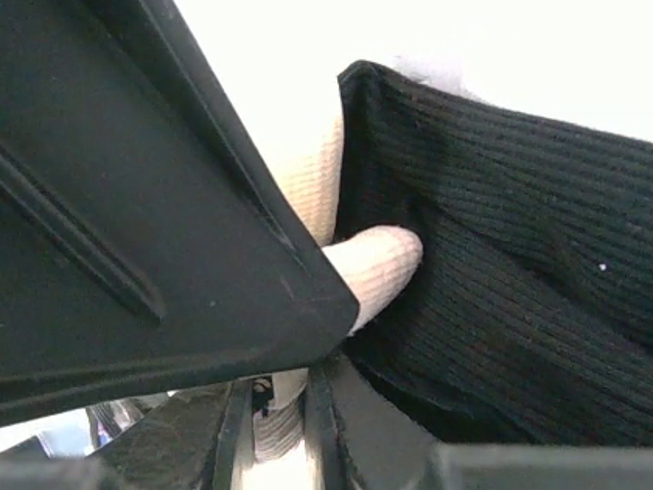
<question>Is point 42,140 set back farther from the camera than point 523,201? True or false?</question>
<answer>false</answer>
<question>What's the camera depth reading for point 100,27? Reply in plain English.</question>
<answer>Looking through the camera, point 100,27 is about 7.3 centimetres away.</answer>
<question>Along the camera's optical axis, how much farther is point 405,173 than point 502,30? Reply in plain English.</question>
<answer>The extra depth of point 405,173 over point 502,30 is 2.1 centimetres.</answer>
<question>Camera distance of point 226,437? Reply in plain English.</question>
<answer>Point 226,437 is at a depth of 8.8 centimetres.</answer>
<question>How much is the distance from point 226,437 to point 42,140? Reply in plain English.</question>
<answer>The vector from point 226,437 to point 42,140 has a length of 4.4 centimetres.</answer>
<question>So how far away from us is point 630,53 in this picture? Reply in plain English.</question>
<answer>The camera is separated from point 630,53 by 9.5 centimetres.</answer>
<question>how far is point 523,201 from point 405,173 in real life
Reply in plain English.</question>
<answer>The segment joining point 405,173 and point 523,201 has a length of 2.6 centimetres.</answer>
